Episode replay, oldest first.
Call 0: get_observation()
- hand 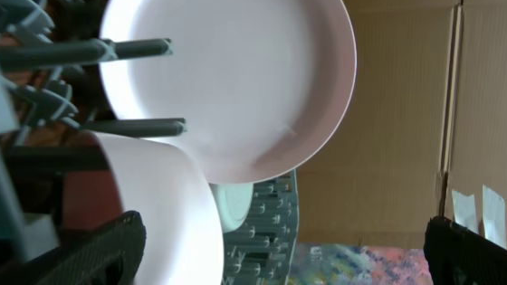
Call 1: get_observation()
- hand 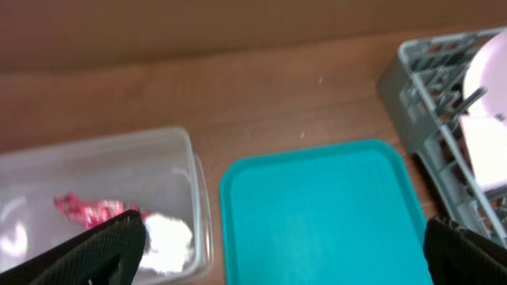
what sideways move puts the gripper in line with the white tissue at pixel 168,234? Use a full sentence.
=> Measured left/right from the fingertips, the white tissue at pixel 168,234 sits 159 millimeters left.
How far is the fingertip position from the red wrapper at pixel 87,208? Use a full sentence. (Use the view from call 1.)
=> The distance from the fingertips to the red wrapper at pixel 87,208 is 432 millimeters.
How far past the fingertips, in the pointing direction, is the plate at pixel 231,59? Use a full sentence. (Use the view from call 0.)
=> Counting only the direction the gripper points, the plate at pixel 231,59 is ahead of the jaw tips by 158 millimeters.
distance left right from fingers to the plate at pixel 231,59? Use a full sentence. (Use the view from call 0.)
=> The side-to-side move that centers the gripper on the plate at pixel 231,59 is 42 millimeters left.
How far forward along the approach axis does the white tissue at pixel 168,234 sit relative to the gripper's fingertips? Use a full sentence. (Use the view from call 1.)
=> The along-axis distance from the fingertips to the white tissue at pixel 168,234 works out to 220 millimeters.
